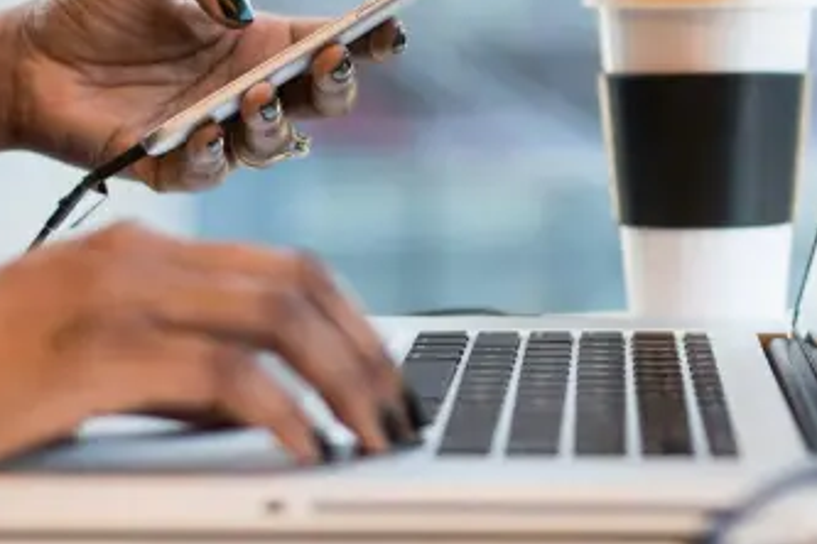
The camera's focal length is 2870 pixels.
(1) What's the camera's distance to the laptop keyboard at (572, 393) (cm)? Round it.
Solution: 81 cm or so.
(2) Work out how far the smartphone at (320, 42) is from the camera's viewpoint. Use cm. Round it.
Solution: About 94 cm.
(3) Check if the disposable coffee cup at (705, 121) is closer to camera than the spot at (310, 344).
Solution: no
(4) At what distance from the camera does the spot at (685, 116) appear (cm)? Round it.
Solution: Depth: 108 cm.
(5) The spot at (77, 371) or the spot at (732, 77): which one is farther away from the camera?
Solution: I think the spot at (732, 77).
